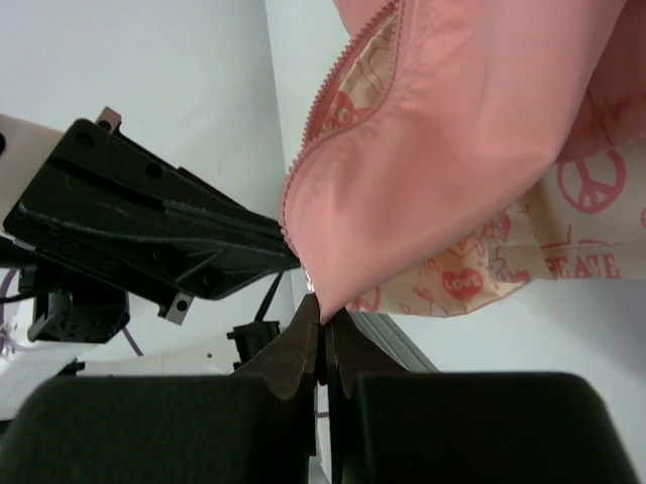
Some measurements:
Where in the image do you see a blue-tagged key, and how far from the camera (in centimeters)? I'd need a view that shows the blue-tagged key, and this one doesn't.
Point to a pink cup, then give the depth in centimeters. I don't see the pink cup anywhere in the frame.
